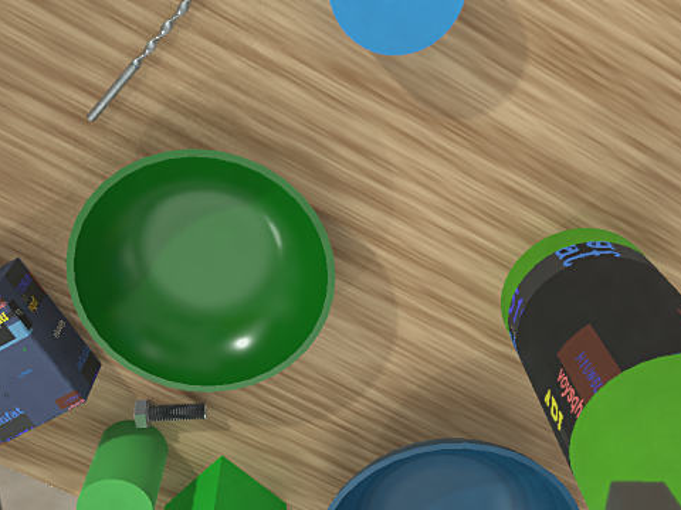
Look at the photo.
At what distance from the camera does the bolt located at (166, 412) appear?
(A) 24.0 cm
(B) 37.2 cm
B
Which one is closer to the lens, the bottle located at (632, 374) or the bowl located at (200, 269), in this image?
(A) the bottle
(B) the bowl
A
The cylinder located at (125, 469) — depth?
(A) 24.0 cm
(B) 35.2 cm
B
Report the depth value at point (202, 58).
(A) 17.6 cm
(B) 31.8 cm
B
